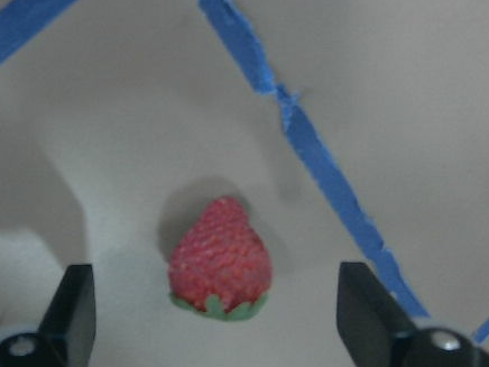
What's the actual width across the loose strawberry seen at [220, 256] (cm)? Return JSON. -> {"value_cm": 2.9}
